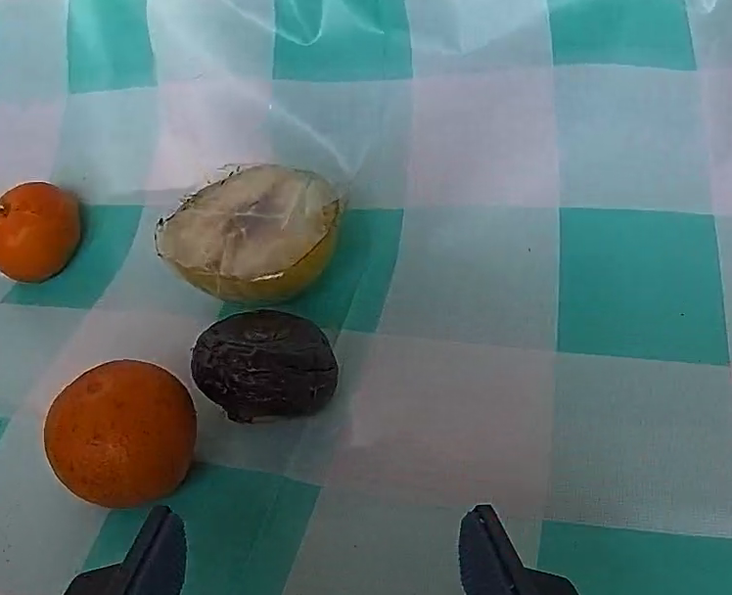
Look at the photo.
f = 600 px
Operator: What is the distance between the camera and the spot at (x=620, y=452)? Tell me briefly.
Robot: About 5.8 inches.
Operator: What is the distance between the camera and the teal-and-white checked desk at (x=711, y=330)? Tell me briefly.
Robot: About 6.6 inches.
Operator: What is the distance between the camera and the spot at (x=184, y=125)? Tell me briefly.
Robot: About 9.8 inches.
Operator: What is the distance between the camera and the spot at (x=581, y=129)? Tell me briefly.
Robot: About 8.0 inches.
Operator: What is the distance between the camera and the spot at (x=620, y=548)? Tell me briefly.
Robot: About 5.0 inches.
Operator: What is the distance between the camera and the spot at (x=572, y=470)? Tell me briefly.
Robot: About 5.7 inches.
